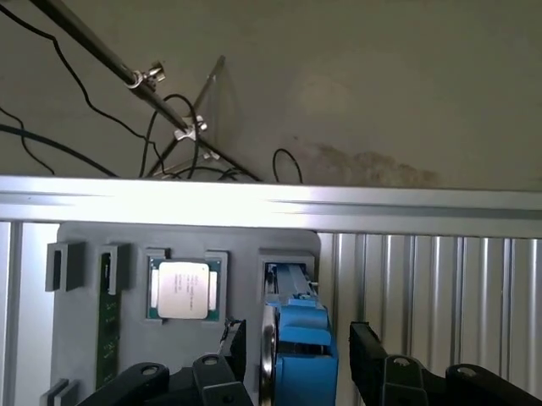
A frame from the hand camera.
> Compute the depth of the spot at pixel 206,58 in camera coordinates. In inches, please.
43.9 in
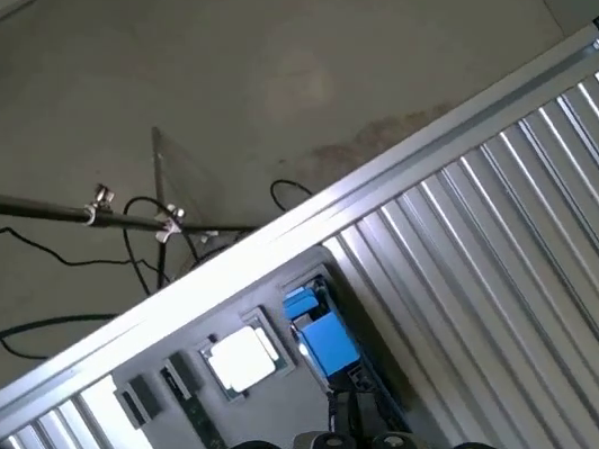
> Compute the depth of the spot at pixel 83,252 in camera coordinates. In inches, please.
48.8 in
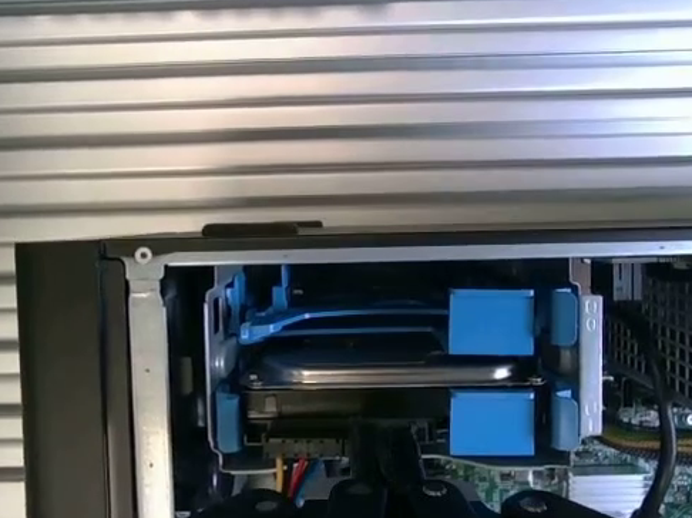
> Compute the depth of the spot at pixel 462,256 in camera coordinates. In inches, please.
6.4 in
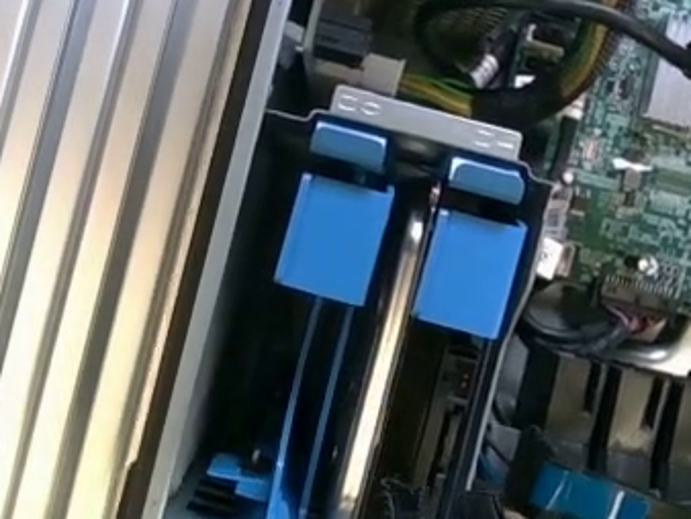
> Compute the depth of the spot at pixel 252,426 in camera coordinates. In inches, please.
9.1 in
